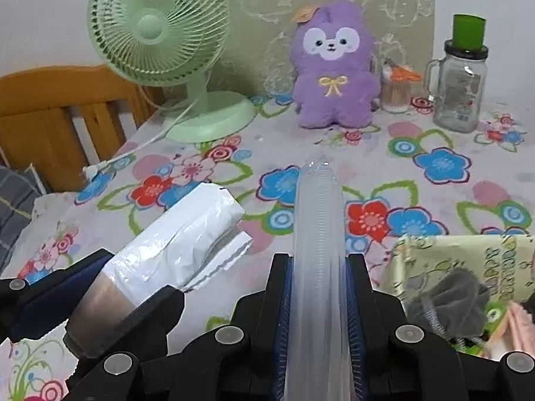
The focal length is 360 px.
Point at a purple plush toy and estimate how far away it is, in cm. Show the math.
Location: (337, 86)
Edges: (294, 67), (370, 62)
Size in pixels = √((370 − 294)² + (67 − 62)²) = 76 px
Physical size ≈ 12.5 cm
Distance = focal length × physical size / size in pixels = 360 × 12.5 / 76 = 59.2 cm
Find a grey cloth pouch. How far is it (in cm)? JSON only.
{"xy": [451, 311], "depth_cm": 21.4}
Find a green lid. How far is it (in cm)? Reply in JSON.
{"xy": [467, 28], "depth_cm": 47.3}
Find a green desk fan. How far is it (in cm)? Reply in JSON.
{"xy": [158, 7], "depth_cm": 40.6}
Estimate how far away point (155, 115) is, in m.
0.671
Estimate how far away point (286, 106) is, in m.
0.658
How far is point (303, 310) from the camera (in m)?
0.101
